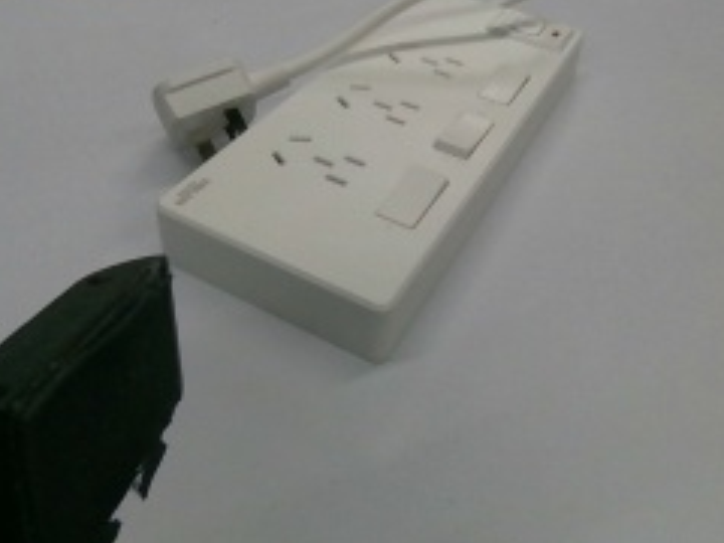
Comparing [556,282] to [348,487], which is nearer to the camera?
[348,487]

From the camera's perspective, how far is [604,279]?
23.0 cm

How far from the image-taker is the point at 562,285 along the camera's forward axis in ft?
0.742

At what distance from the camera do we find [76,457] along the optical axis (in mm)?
69

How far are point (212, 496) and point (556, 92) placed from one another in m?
0.229

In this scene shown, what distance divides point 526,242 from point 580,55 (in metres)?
0.163

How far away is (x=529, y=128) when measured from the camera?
0.273 metres

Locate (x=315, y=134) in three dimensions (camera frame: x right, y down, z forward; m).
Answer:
(-0.017, -0.051, 0.241)

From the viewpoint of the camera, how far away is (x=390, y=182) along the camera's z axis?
224 mm

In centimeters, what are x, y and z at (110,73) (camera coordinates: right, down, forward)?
(-11.8, -9.3, 30.8)

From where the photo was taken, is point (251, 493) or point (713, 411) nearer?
point (251, 493)

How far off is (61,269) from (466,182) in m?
0.139

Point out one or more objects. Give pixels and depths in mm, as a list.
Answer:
- power strip (381, 185): 222 mm

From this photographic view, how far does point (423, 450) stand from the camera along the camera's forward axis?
0.591 ft

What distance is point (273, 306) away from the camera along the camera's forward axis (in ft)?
0.685

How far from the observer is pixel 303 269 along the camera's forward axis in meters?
0.194

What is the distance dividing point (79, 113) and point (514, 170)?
0.189 metres

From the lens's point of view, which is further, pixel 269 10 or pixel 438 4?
pixel 269 10
